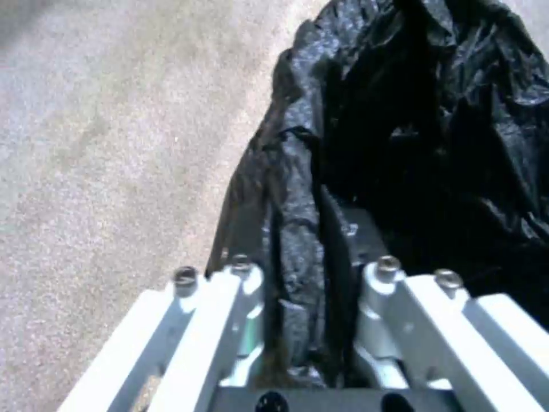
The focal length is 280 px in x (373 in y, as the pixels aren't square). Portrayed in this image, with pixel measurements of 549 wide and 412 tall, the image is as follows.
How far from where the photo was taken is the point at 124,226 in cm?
34.6

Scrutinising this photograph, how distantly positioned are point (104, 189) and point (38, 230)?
2.98 inches

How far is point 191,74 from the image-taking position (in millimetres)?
450

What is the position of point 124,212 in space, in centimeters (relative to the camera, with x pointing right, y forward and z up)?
(-19.0, 35.2, -0.7)

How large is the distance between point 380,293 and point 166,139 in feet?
1.24

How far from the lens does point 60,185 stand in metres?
0.34

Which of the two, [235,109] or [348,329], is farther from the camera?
[235,109]

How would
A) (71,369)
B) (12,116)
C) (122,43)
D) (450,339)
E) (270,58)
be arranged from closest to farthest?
(450,339) → (71,369) → (12,116) → (122,43) → (270,58)

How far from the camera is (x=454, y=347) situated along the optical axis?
6.3 cm

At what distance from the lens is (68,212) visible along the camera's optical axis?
0.33 m

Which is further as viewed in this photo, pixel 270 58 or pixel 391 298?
pixel 270 58

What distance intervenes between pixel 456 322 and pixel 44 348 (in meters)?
0.37

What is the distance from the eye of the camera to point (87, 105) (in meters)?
0.38

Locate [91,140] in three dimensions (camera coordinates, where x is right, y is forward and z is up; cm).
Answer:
(-24.5, 37.0, 6.4)

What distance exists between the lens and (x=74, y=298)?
307 millimetres

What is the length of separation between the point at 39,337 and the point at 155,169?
18.8 cm

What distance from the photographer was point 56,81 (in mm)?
382

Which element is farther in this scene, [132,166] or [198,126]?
[198,126]

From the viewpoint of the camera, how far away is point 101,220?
34.1 cm

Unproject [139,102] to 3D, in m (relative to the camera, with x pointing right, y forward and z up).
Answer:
(-0.200, 0.408, 0.113)

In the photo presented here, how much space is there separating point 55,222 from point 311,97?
34.0 centimetres

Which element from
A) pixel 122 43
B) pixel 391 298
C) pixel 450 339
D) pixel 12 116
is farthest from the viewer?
pixel 122 43
